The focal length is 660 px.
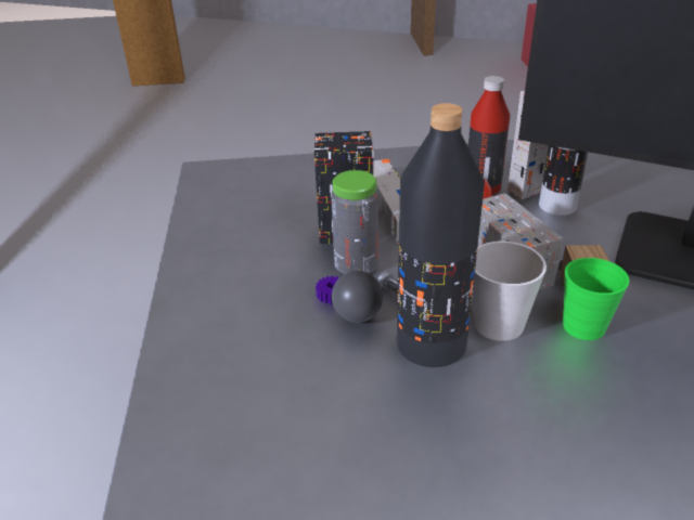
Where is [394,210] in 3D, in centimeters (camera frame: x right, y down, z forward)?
(7.2, -7.6, 101.3)

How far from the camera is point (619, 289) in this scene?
80.8 centimetres

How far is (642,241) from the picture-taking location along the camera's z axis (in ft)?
3.218

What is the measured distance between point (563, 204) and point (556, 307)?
237 millimetres

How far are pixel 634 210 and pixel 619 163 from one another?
166mm

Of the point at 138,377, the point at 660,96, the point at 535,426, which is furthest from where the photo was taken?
the point at 660,96

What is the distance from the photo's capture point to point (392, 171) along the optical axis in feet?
3.656

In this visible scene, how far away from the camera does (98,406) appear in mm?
1840

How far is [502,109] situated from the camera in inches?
40.99

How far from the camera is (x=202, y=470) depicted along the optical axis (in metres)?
0.685

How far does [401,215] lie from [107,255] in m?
1.969

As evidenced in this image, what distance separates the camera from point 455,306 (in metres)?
0.744

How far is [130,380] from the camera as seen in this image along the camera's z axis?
6.290 ft

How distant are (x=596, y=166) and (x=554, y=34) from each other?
38.3 centimetres

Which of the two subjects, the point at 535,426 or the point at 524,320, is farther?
the point at 524,320

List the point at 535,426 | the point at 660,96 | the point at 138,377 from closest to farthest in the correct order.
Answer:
the point at 535,426
the point at 138,377
the point at 660,96

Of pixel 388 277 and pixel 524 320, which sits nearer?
pixel 524 320

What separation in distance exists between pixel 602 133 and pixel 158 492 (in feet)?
2.389

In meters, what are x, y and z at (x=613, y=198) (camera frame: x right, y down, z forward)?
(0.443, -0.102, 1.099)

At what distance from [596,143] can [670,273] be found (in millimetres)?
207

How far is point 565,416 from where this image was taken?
73.0cm

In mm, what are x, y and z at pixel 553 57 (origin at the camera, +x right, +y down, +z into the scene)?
(280, -274, 895)
